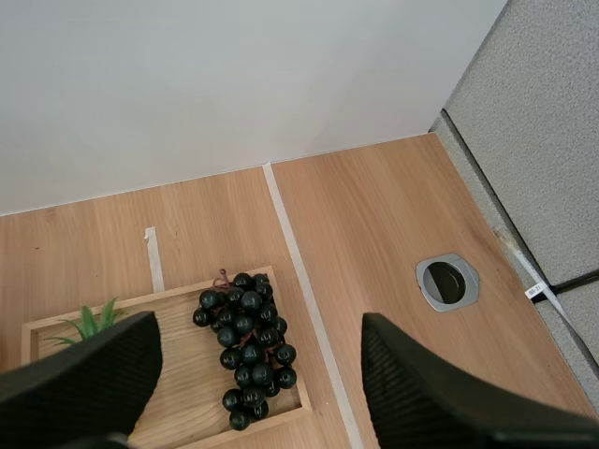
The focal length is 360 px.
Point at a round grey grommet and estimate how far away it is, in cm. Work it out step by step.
Position in the image: (447, 280)
Edges: (440, 256), (458, 308)
Size in pixels = √((458 − 440)² + (308 − 256)²) = 55 px
Physical size ≈ 6.8 cm
Depth = focal length × physical size ÷ size in pixels = 360 × 6.8 ÷ 55 = 44.5 cm
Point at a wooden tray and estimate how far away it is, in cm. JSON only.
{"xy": [185, 416], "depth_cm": 36.1}
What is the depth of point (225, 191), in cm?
48.9
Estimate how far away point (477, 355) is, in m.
0.42
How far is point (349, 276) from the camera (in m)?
0.45
